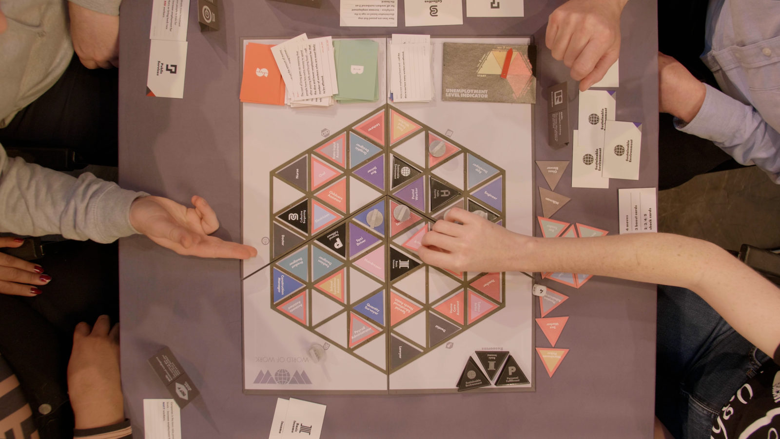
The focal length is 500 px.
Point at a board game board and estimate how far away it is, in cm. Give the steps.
Pixel: (370, 241)
Endpoints: (323, 391), (460, 41)
Size in pixels = √((460 − 323)² + (391 − 41)²) = 376 px
Real size ≈ 53.9 cm
Distance = focal length × real size ÷ size in pixels = 500 × 53.9 ÷ 376 = 71.7 cm
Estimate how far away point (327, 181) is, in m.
0.711
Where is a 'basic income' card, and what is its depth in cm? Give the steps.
Pixel: (261, 76)
Endpoints: (253, 43), (267, 103)
Size in pixels = √((267 − 253)² + (103 − 43)²) = 62 px
Real size ≈ 8.8 cm
Distance = focal length × real size ÷ size in pixels = 500 × 8.8 ÷ 62 = 71.0 cm
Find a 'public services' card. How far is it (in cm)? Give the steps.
Pixel: (167, 69)
Endpoints: (164, 97), (169, 41)
Size in pixels = √((169 − 164)² + (97 − 41)²) = 56 px
Real size ≈ 7.9 cm
Distance = focal length × real size ÷ size in pixels = 500 × 7.9 ÷ 56 = 70.5 cm
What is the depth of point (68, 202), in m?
0.676
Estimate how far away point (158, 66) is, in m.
0.705
